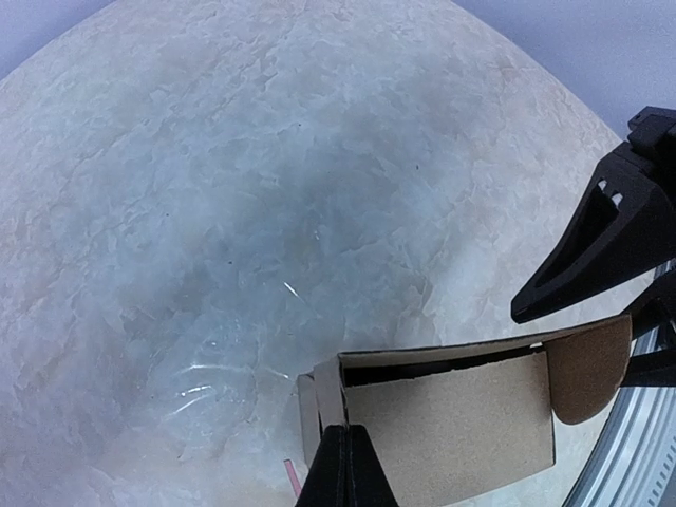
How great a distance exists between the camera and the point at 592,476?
0.773 ft

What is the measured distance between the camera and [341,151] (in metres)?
0.297

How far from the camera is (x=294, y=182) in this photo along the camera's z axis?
280mm

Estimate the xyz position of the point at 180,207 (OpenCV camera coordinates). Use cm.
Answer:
(-11.7, -3.5, 25.7)

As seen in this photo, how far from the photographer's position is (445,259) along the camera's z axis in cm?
28.0

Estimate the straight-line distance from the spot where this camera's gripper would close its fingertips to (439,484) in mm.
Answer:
66

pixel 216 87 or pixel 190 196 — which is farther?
pixel 216 87

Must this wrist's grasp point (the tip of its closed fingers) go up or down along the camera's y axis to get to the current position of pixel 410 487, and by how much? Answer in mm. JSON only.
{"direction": "down", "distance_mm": 41}

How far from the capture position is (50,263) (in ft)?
0.735

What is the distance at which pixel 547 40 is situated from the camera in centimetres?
43.1

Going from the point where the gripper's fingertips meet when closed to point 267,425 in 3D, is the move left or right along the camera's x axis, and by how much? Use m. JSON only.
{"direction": "left", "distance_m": 0.047}

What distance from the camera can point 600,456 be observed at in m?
0.243

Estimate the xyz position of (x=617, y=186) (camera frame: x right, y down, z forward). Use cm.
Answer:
(10.0, -2.4, 10.6)

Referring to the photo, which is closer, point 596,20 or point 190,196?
point 190,196

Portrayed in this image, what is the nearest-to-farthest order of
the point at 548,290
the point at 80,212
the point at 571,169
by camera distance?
1. the point at 548,290
2. the point at 80,212
3. the point at 571,169

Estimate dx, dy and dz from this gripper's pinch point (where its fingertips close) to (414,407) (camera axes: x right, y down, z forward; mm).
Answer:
(28, 8, 40)

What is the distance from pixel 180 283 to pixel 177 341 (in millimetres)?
40

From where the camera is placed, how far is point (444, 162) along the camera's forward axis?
31.2 cm

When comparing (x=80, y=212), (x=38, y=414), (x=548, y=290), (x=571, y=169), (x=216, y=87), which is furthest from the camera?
(x=571, y=169)

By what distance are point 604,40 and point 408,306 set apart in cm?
47.6

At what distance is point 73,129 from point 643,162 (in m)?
0.391

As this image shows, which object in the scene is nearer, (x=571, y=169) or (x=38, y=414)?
(x=38, y=414)

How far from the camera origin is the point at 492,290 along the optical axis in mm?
278

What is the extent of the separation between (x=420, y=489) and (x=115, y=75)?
401 millimetres

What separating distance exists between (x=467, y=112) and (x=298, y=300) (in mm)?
250

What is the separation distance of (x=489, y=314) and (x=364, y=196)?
133 millimetres

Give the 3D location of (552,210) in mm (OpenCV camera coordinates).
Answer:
(207, -42, 319)
